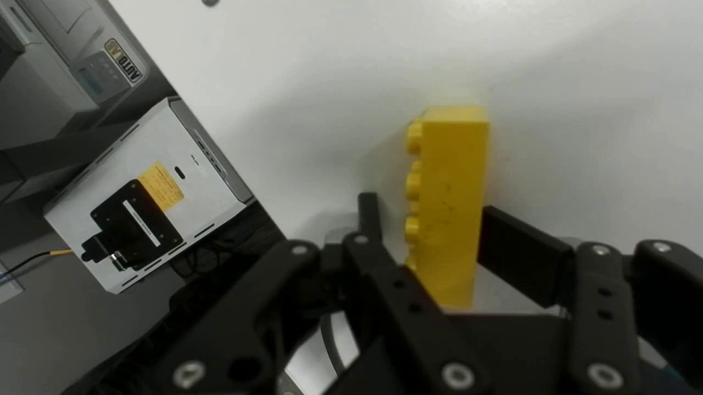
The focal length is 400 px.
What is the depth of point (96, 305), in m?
1.016
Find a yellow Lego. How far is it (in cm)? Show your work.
Pixel: (455, 203)
Opposite edges: (408, 203), (482, 209)
Size in the image = sqrt((482 - 408)^2 + (209 - 203)^2) = 74 px
True size: about 2.5 cm
Depth = focal length * true size / size in the image = 400 * 2.5 / 74 = 13.5 cm
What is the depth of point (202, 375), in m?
0.075
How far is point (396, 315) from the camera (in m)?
0.085
